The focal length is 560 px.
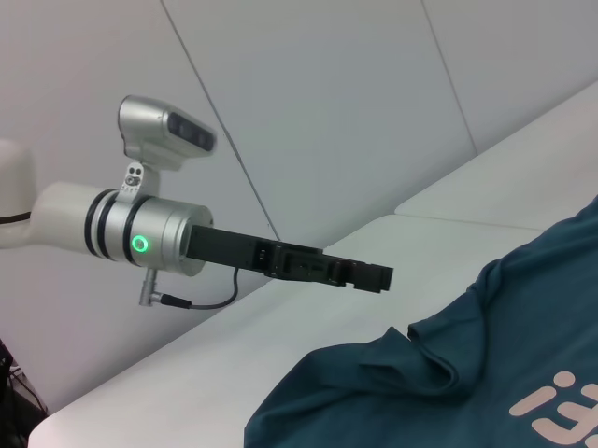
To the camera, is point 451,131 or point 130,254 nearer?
point 130,254

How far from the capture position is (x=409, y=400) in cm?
43.0

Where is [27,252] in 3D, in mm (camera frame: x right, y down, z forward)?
(-350, 32, 723)

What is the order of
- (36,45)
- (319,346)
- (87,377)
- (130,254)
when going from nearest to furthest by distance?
(130,254)
(319,346)
(36,45)
(87,377)

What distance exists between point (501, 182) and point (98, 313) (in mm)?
582

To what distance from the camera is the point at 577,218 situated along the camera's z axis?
1.891 feet

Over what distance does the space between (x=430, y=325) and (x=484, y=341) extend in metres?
0.053

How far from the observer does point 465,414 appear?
39.5 cm

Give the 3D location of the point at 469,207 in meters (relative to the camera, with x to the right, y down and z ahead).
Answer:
(0.221, -0.026, 0.759)

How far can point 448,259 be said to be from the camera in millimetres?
642

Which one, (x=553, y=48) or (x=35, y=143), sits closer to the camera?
(x=35, y=143)

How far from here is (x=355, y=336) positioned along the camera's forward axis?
575 millimetres

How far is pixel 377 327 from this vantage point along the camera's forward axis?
0.573 m

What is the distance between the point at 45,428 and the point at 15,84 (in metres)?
0.422

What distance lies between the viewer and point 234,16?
2.560 feet

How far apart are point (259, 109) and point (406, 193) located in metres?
0.288

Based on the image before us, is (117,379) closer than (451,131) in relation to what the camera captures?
Yes

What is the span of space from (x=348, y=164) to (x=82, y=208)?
1.695 ft

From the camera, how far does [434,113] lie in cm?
93.3

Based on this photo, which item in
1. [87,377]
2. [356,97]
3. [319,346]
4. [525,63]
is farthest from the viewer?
[525,63]

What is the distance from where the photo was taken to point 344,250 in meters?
0.827

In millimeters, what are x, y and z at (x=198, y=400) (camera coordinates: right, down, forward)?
(-111, 182, 597)

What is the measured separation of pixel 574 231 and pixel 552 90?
56.7 centimetres
